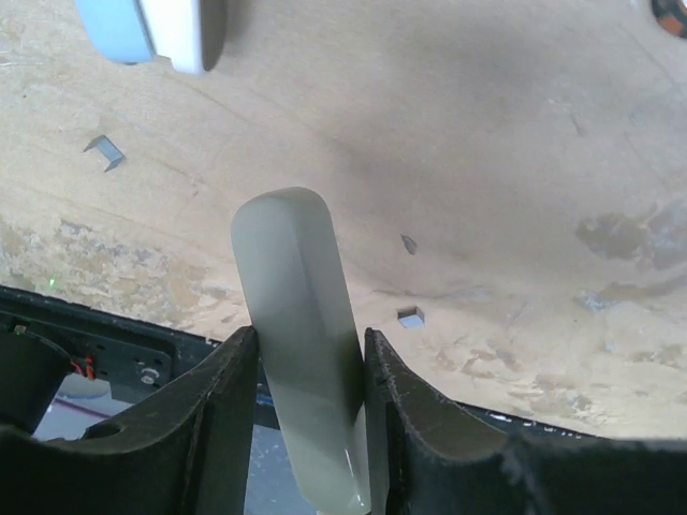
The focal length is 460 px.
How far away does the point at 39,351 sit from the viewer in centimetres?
29.6

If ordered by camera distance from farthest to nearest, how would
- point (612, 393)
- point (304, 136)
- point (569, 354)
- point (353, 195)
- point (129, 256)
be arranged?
point (612, 393) → point (569, 354) → point (129, 256) → point (353, 195) → point (304, 136)

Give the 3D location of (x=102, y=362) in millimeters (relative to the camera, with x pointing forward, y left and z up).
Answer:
(348, 185, -80)

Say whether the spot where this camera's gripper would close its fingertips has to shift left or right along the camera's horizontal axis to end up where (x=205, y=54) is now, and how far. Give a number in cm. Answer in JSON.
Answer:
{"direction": "left", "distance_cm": 3.4}

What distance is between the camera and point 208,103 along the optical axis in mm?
185

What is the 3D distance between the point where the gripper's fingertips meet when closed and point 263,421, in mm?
279

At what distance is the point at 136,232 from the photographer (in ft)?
0.809

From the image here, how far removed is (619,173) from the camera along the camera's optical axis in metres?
0.191

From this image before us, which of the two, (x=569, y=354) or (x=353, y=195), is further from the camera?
(x=569, y=354)

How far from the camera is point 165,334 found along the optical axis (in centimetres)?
31.7

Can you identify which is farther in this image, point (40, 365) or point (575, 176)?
point (40, 365)

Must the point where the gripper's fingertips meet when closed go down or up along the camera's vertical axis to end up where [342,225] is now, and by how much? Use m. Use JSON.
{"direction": "up", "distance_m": 0.041}

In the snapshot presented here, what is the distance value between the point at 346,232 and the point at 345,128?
59mm

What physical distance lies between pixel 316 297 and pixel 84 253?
0.203 m

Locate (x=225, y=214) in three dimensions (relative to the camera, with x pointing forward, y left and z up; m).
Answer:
(0.230, 0.059, 0.022)

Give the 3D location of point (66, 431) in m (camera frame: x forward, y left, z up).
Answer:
(0.438, 0.270, -0.170)

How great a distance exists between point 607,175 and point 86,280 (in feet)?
0.950

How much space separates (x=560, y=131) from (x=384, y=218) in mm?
83

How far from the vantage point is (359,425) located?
134 mm

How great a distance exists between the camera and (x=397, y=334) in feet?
0.960

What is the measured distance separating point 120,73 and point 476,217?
0.535ft

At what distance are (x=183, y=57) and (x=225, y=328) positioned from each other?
20.1 centimetres

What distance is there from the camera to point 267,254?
0.393 feet

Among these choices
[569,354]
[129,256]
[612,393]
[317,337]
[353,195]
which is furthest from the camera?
[612,393]

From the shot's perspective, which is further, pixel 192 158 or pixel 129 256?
pixel 129 256

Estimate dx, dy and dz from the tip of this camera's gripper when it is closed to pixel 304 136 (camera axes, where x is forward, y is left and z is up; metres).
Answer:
(0.045, 0.006, 0.076)

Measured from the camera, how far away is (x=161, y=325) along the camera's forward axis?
1.028 feet
